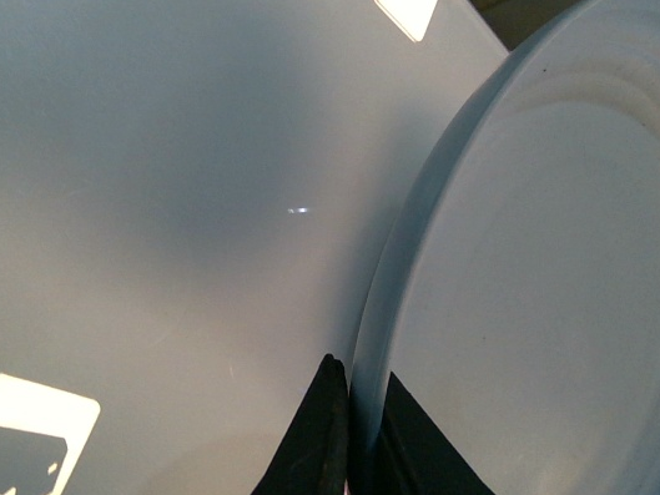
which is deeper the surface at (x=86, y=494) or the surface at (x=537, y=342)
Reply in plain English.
Comparing the surface at (x=86, y=494) with the surface at (x=537, y=342), the object at greater depth is the surface at (x=86, y=494).

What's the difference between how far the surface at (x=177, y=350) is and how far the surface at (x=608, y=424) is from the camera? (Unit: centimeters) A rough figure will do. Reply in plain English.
The depth gap between the surface at (x=608, y=424) and the farther surface at (x=177, y=350) is 16 centimeters.

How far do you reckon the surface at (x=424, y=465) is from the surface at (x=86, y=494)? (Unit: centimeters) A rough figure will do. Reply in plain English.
The 3D distance between the surface at (x=424, y=465) and the surface at (x=86, y=494) comes to 30 centimeters.

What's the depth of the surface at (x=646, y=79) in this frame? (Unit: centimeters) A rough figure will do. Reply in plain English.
The distance from the camera to the surface at (x=646, y=79) is 15 centimeters.

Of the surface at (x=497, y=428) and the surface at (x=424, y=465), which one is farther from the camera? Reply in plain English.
From the camera's viewpoint, the farther of the surface at (x=424, y=465) and the surface at (x=497, y=428) is the surface at (x=497, y=428).

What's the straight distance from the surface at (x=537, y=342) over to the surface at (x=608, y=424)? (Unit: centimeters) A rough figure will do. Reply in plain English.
The vector from the surface at (x=537, y=342) to the surface at (x=608, y=424) has a length of 6 centimeters.

